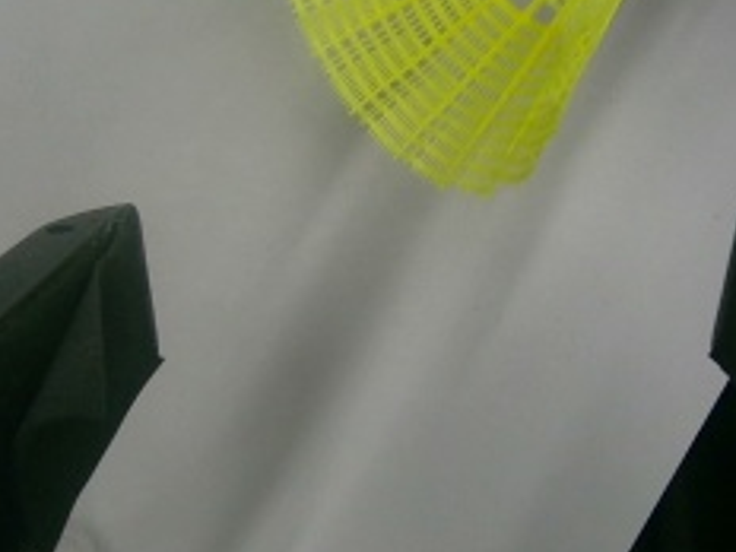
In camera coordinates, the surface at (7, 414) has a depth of 69 mm.
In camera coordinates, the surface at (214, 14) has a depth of 189 mm.
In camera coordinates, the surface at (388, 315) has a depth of 207 mm.
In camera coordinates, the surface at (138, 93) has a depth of 184 mm.
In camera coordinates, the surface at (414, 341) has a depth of 209 mm.
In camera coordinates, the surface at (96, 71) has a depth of 182 mm.
